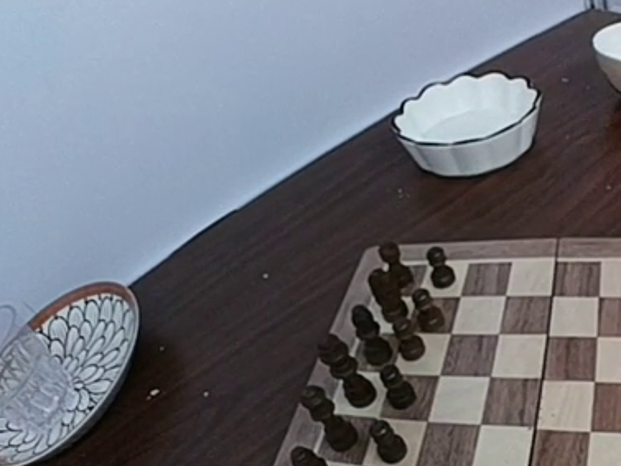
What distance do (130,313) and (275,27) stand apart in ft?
1.079

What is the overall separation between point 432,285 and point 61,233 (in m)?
0.397

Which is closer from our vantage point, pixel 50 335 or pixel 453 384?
pixel 453 384

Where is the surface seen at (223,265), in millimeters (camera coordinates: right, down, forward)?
(-84, 31, 528)

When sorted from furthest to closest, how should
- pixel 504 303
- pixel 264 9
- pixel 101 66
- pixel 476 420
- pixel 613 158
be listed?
pixel 264 9 → pixel 101 66 → pixel 613 158 → pixel 504 303 → pixel 476 420

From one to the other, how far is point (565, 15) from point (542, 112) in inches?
13.22

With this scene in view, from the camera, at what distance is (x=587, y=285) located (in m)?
0.304

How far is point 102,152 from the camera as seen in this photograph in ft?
1.789

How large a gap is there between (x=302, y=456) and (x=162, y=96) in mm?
418

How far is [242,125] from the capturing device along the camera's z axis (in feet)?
1.976

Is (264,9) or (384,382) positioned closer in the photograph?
(384,382)

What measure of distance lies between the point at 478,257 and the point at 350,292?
93 mm

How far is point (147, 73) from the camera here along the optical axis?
537mm

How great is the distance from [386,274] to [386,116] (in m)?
0.350

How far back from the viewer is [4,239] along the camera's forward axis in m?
0.526

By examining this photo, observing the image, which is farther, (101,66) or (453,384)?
(101,66)

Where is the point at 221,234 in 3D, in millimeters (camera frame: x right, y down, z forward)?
(-93, 1, 577)

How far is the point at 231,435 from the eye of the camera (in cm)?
36.2

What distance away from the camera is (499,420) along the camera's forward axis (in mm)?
261

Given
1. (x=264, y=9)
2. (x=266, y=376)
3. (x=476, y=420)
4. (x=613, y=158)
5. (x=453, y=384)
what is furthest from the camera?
(x=264, y=9)

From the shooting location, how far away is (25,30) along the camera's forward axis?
46.8cm

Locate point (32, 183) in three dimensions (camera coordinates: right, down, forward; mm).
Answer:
(-285, -55, 522)

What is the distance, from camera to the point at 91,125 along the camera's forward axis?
1.741 ft
